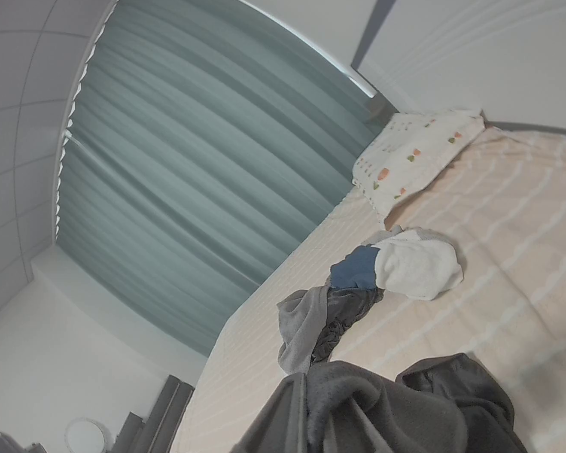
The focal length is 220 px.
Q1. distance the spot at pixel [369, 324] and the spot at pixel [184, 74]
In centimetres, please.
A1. 187.7 cm.

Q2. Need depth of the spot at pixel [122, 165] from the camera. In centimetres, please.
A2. 175.3 cm.

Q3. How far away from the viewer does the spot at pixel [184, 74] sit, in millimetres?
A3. 1409 mm.

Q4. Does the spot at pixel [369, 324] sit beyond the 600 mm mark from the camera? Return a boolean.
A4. False

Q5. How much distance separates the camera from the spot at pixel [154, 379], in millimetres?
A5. 2181 mm.

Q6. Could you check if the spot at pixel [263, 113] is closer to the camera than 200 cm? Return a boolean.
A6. True

